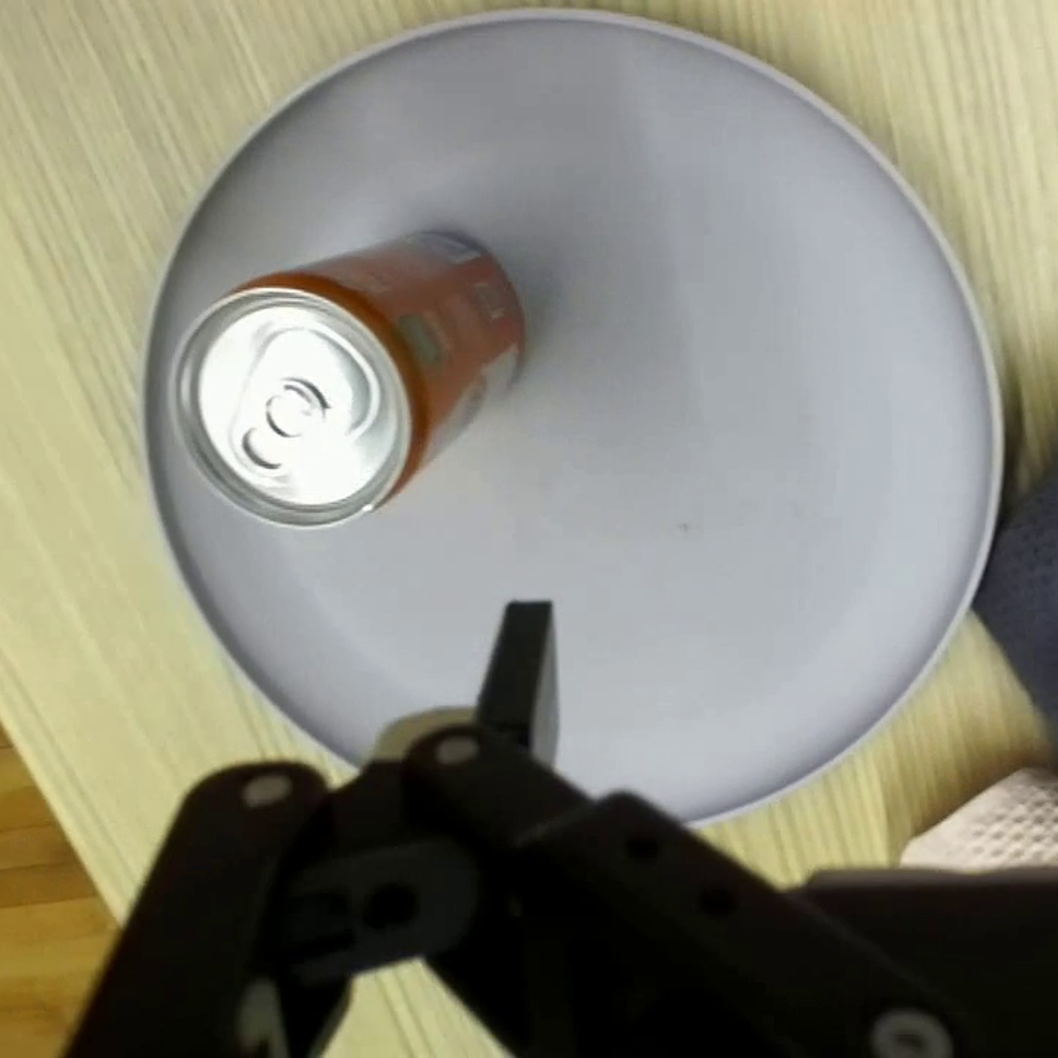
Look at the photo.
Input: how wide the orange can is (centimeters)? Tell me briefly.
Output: roughly 5.1 centimetres
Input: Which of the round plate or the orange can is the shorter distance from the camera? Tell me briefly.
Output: The orange can sits closer.
